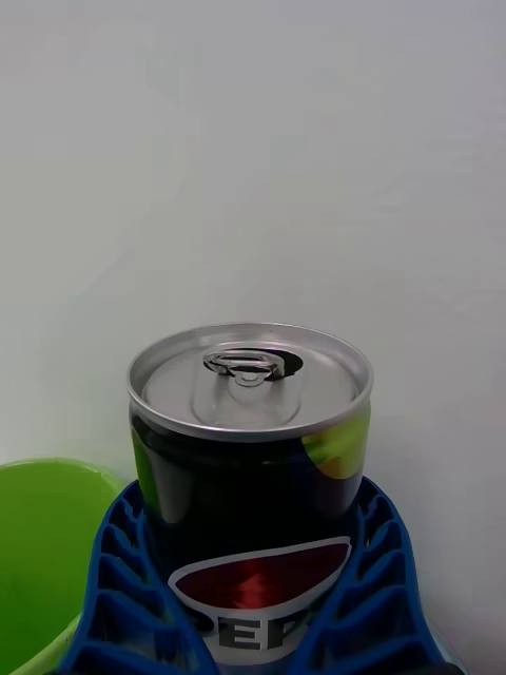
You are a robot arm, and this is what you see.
Depth ordering question: pixel (61, 124) in front of pixel (247, 11) relative to the camera? Yes or no?
no
How far away does pixel (81, 276) sit from the point where this was shot? (in inches)
10.1
Determine the distance from pixel (73, 188) to pixel (37, 261). (in inches)
2.2
I need to know: is pixel (211, 41) over 20 inches from the camera? Yes or no?
no
Guess how far pixel (73, 188) is from the lens. (in inches)
9.5
